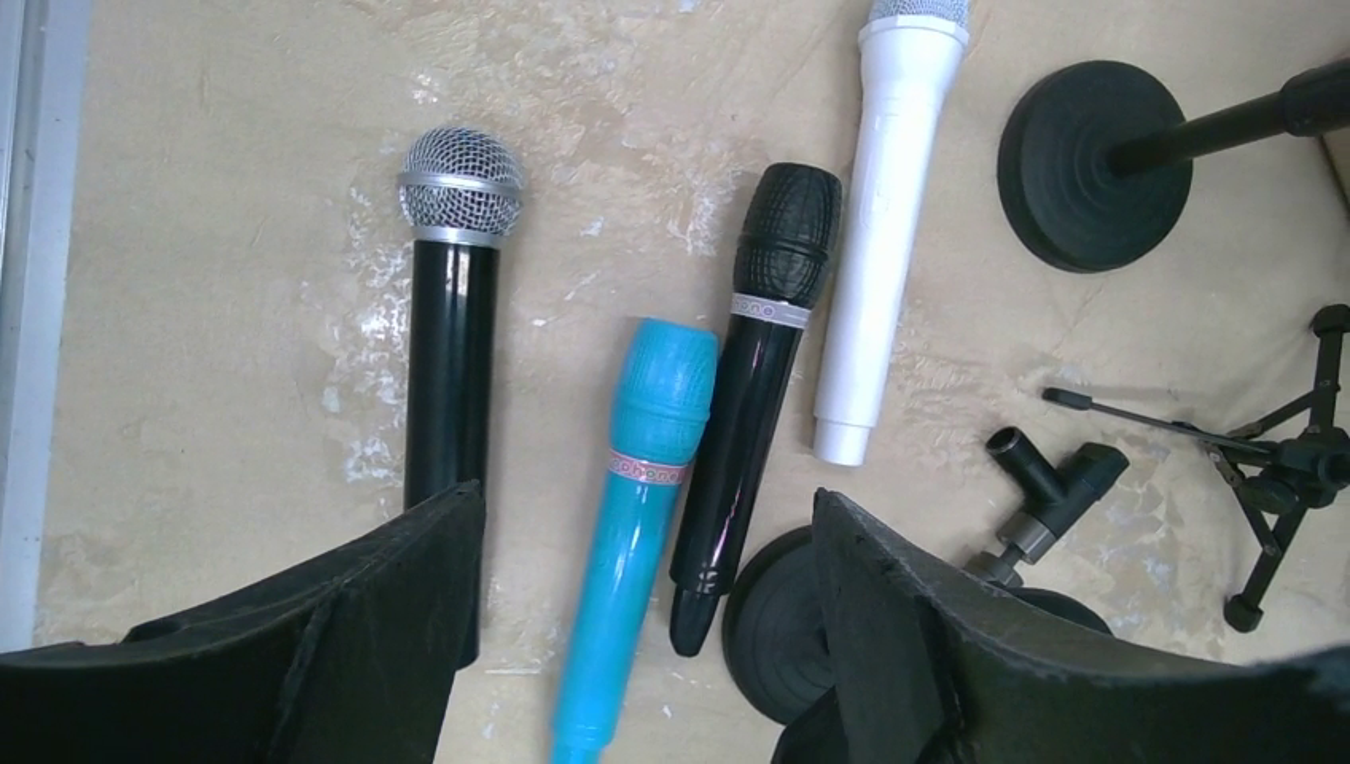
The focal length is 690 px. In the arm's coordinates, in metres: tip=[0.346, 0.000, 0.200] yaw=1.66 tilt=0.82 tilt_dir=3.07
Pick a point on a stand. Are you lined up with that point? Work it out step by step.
Stand: pixel (1301, 462)
Where the gripper would land, going straight down: (598, 422)
Error right in the image ≈ 0.339 m
Error up in the image ≈ -0.018 m
Image right, in the arm's axes = (cos(yaw), sin(yaw)) = (cos(1.66), sin(1.66)) = (-0.089, 0.996)
Image up, in the arm's axes = (-sin(yaw), cos(yaw)) = (-0.996, -0.089)
Move = error right × image right + error up × image up = 0.339 × (-0.089, 0.996) + (-0.018) × (-0.996, -0.089) = (-0.012, 0.339) m
Goal = tip + move = (0.346, 0.000) + (-0.012, 0.339) = (0.334, 0.339) m
Distance to move = √((-0.012)² + 0.339²) = 0.339 m
Lined up (within 0.02 m)? 0.339 ≥ 0.02, so no
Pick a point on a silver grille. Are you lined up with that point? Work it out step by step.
Silver grille: pixel (462, 182)
Where the gripper would land, going straight down: (598, 422)
Error right in the image ≈ -0.056 m
Error up in the image ≈ 0.099 m
Image right, in the arm's axes = (cos(yaw), sin(yaw)) = (cos(1.66), sin(1.66)) = (-0.089, 0.996)
Image up, in the arm's axes = (-sin(yaw), cos(yaw)) = (-0.996, -0.089)
Move = error right × image right + error up × image up = -0.056 × (-0.089, 0.996) + 0.099 × (-0.996, -0.089) = (-0.094, -0.065) m
Goal = tip + move = (0.346, 0.000) + (-0.094, -0.065) = (0.252, -0.065) m
Distance to move = √((-0.094)² + (-0.065)²) = 0.114 m
Lined up (within 0.02 m)? 0.114 ≥ 0.02, so no
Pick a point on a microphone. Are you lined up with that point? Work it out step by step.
Microphone: pixel (790, 229)
Where the gripper would land, going straight down: (598, 422)
Error right in the image ≈ 0.081 m
Error up in the image ≈ 0.087 m
Image right, in the arm's axes = (cos(yaw), sin(yaw)) = (cos(1.66), sin(1.66)) = (-0.089, 0.996)
Image up, in the arm's axes = (-sin(yaw), cos(yaw)) = (-0.996, -0.089)
Move = error right × image right + error up × image up = 0.081 × (-0.089, 0.996) + 0.087 × (-0.996, -0.089) = (-0.094, 0.073) m
Goal = tip + move = (0.346, 0.000) + (-0.094, 0.073) = (0.252, 0.073) m
Distance to move = √((-0.094)² + 0.073²) = 0.119 m
Lined up (within 0.02 m)? 0.119 ≥ 0.02, so no
